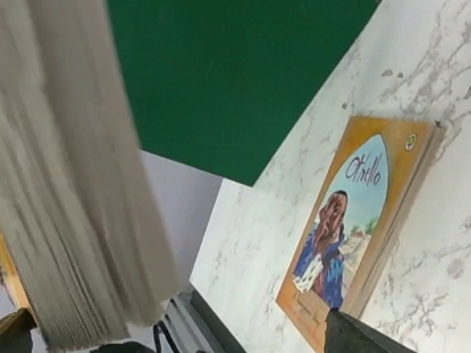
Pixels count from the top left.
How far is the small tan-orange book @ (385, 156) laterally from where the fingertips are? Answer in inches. right 7 in
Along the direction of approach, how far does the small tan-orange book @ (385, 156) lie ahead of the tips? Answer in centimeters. roughly 25 cm
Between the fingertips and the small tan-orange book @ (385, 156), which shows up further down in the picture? the fingertips
